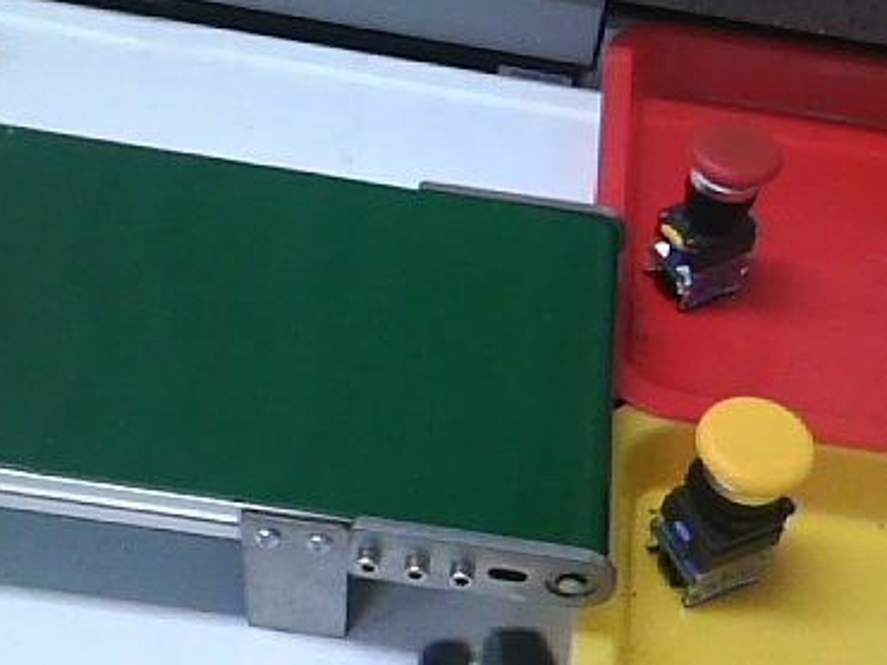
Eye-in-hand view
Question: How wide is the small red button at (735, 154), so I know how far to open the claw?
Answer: 3.5 cm.

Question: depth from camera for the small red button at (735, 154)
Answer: 46.2 cm.

